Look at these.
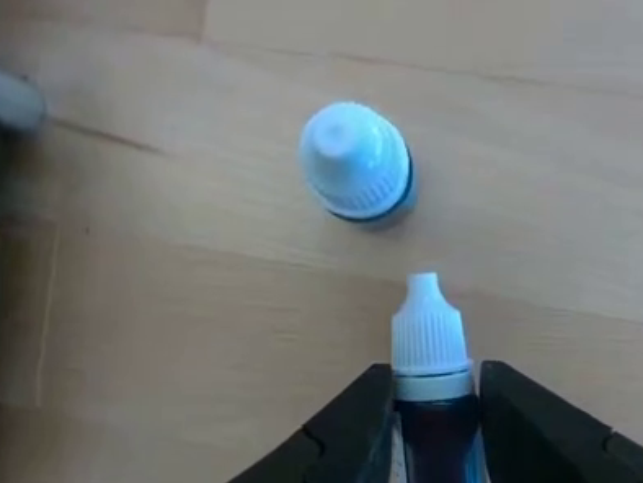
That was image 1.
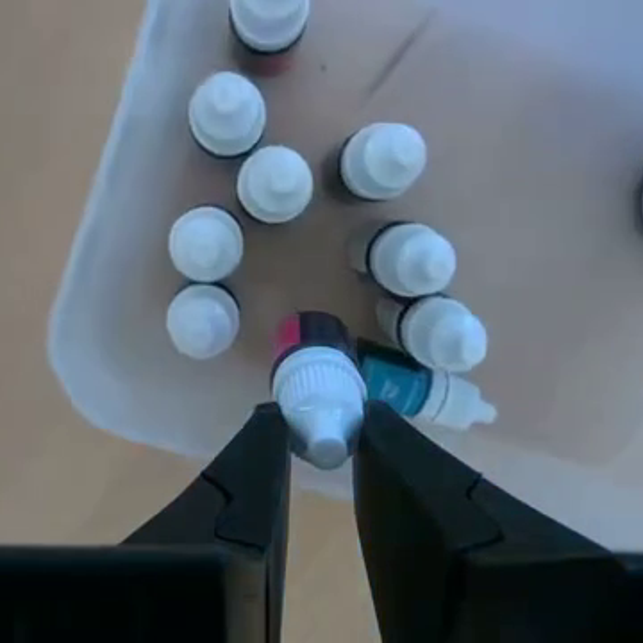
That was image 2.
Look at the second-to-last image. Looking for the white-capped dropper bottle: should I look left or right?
right
